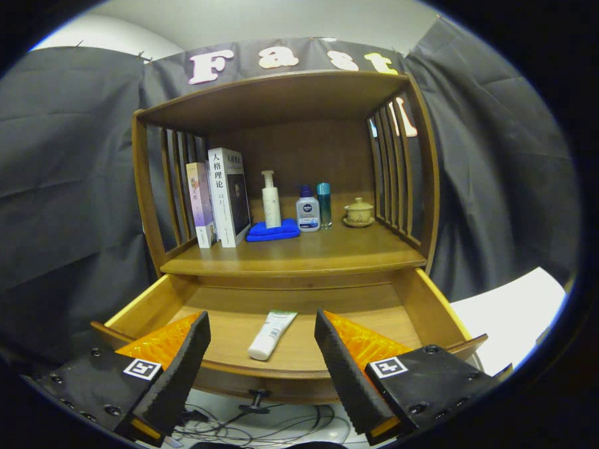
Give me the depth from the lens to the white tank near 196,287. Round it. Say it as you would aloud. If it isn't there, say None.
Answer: None
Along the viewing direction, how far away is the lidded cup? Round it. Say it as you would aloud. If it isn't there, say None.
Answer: Twenty-two inches
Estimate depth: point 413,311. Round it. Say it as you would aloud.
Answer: Thirteen inches
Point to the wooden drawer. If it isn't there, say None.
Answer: 426,307
